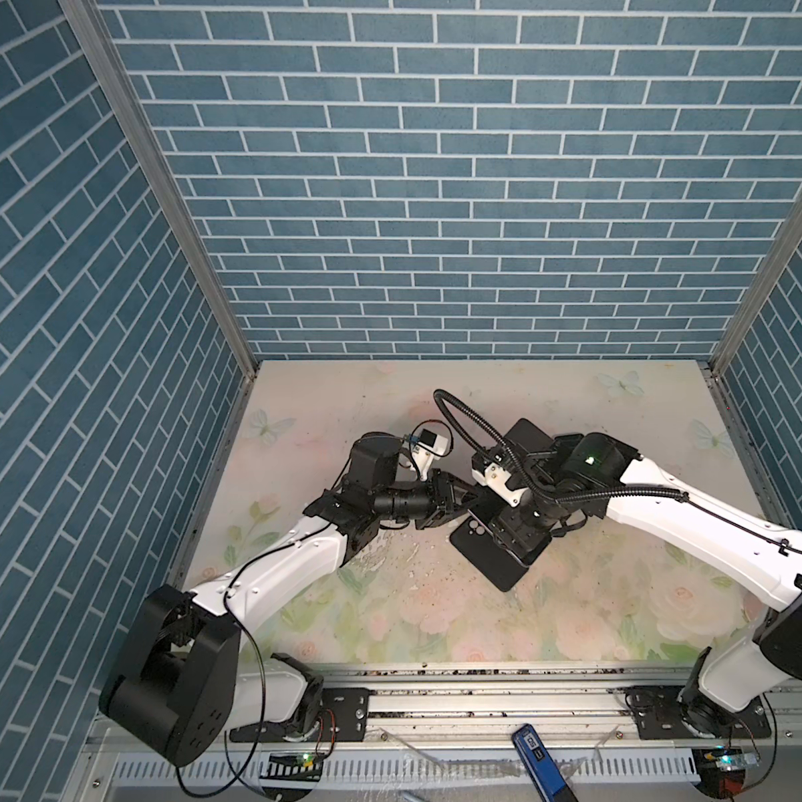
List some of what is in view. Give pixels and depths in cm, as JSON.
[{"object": "blue handheld device", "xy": [549, 781], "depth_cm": 69.3}]
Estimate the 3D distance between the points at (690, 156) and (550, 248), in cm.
29.4
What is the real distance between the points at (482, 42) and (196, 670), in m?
0.878
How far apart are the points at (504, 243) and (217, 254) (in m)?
0.602
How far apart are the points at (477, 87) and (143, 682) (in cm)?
89.3
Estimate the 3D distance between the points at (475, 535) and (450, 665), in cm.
22.9
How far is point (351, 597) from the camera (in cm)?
87.3
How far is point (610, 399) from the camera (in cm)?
116.6
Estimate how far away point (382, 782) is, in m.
0.700
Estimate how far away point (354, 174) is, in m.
0.906
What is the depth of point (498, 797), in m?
0.689
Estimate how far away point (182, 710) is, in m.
0.408
